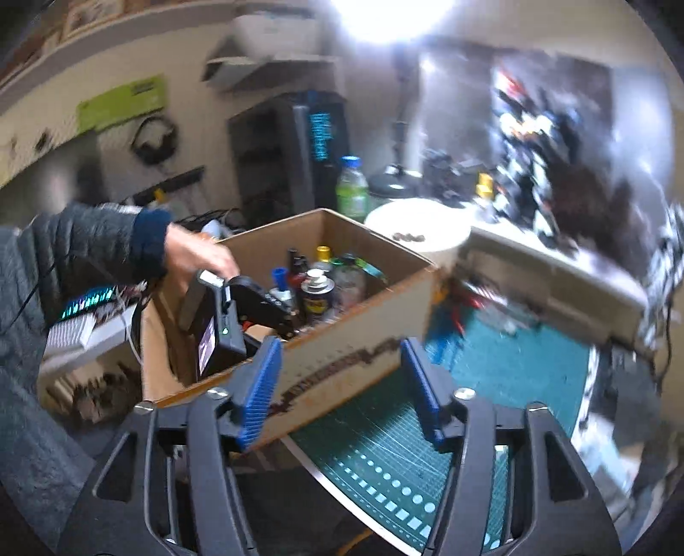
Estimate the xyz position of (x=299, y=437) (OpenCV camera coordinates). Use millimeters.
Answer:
(-49, 199, 277)

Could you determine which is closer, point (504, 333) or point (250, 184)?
point (504, 333)

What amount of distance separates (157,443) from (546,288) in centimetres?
60.3

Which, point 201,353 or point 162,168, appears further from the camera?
point 162,168

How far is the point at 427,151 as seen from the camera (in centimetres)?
48.2

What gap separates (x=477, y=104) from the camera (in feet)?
1.370

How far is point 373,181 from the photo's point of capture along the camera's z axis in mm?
594

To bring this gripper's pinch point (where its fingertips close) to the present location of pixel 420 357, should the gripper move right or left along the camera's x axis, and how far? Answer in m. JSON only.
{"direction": "right", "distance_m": 0.032}

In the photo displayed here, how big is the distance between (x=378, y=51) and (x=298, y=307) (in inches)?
26.65

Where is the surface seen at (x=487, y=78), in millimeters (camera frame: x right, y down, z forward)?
(318, -422, 380)

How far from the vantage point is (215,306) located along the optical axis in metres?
0.227

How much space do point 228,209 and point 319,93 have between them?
26.12 inches

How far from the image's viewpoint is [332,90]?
65.0 cm

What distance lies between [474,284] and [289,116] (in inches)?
22.69

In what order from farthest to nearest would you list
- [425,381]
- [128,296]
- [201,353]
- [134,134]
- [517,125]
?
1. [134,134]
2. [128,296]
3. [517,125]
4. [201,353]
5. [425,381]

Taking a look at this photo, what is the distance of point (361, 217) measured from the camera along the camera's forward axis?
0.519 meters

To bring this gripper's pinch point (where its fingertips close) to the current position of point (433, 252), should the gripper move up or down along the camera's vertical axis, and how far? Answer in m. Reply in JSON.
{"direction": "up", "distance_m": 0.069}

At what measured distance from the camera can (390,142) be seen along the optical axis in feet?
2.008

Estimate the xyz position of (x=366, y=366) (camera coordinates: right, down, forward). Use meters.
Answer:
(0.032, 0.109, 0.304)

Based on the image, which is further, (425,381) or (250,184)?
(250,184)

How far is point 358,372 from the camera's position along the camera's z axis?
30.0cm

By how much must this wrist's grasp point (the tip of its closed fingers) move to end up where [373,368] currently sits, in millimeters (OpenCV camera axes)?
(41, 81, 188)

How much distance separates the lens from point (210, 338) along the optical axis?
0.213m

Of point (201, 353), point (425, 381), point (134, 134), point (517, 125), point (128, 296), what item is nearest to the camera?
point (425, 381)

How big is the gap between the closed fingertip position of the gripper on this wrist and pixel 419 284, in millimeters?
189

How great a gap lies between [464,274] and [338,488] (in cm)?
46.1

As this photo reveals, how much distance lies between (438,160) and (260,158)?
0.601 m
